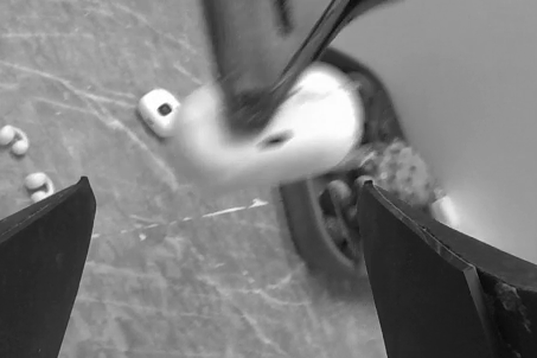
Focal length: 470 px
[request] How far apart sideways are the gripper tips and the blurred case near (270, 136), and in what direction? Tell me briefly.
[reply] Estimate: 0.016 metres right.
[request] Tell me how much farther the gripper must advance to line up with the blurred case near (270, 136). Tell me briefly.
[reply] 0.020 metres from the fingertips.
